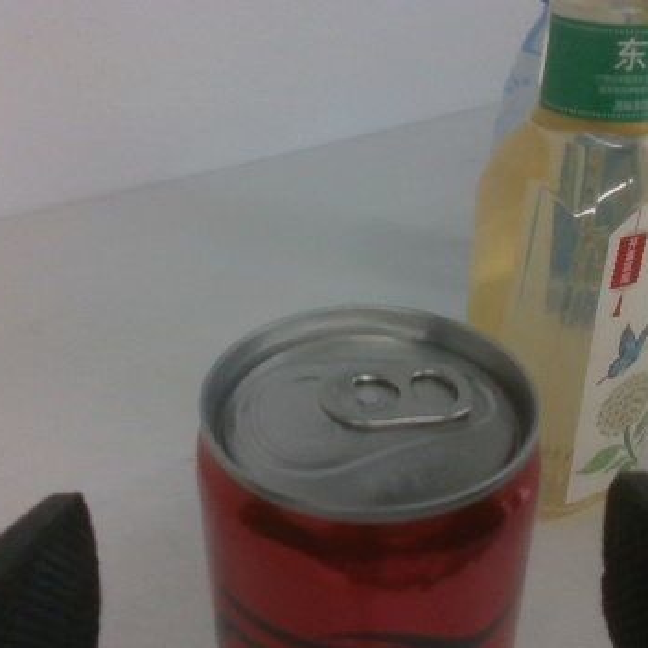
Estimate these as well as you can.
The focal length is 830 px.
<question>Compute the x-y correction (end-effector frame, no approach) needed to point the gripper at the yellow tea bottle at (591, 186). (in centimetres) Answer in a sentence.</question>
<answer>For a straight-on approach to the yellow tea bottle, shift the end effector 7.5cm to the right and 2.3cm up.</answer>
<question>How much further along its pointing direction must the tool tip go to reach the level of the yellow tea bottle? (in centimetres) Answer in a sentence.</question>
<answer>The axial distance from the jaws to the yellow tea bottle is 14.8cm.</answer>
